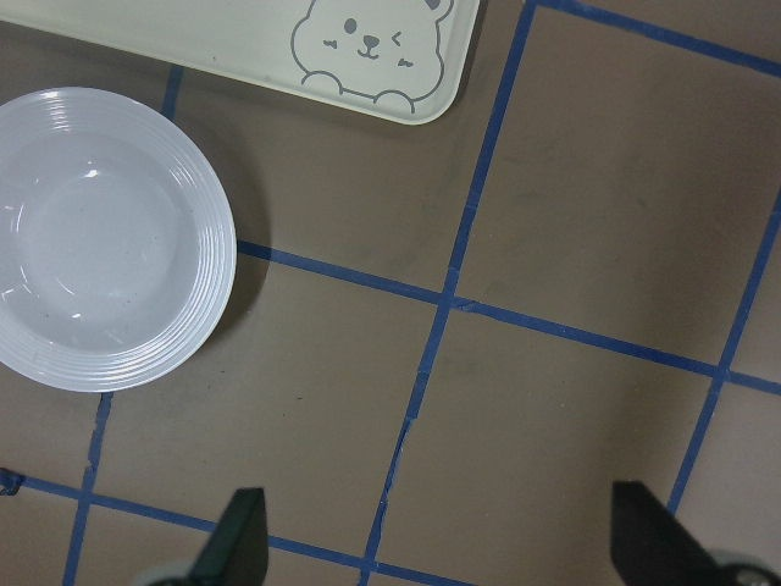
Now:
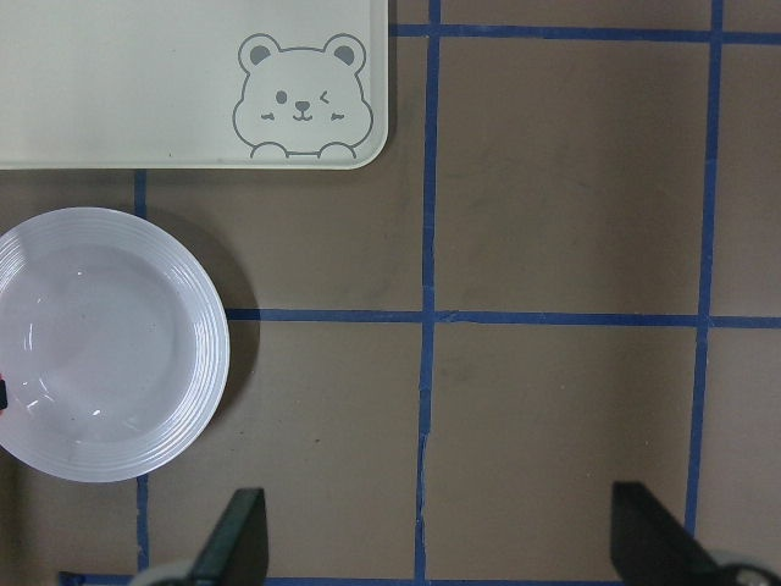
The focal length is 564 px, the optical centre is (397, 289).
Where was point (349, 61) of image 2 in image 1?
[433, 5]
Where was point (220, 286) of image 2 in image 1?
[236, 214]
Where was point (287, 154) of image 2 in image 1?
[341, 90]
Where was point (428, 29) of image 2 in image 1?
out of view
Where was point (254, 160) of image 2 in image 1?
[304, 88]
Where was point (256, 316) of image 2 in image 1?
[267, 256]
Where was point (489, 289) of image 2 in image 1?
[516, 288]
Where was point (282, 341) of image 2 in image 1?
[288, 287]
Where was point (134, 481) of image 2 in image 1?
[98, 396]
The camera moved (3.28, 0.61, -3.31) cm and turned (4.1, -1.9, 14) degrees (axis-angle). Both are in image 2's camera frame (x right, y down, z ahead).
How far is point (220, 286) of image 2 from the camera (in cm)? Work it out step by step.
Match in image 1: (236, 214)
Lens distortion: small
Without the rotation = (236, 214) rotated by (-4.1, 1.9, -14) degrees = (248, 293)
Parallax in x = 248 - 220 = 28 px
Pixels from centre = 248 - 397 = -149 px
Depth = (focal length * move right - pixels from centre * move ahead) / parallax = (564 * 3.28 - (-149) * (-3.31)) / 28 = (1849.92 - 493.19) / 28 = 1356.73 / 28 = 48.5 cm
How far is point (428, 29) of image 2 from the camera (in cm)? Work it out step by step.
Match in image 1: out of view, so can't triangulate
Depth by eye ≈ 46.9 cm
